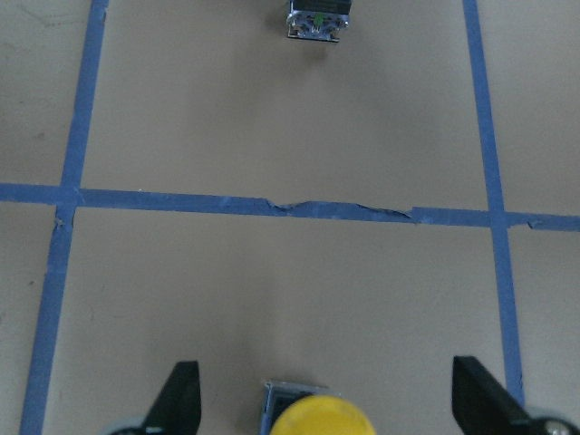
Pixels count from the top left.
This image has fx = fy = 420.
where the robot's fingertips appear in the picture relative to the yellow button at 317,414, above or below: above
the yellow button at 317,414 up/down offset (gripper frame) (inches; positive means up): -1.3
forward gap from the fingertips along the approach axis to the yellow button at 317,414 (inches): 0.9
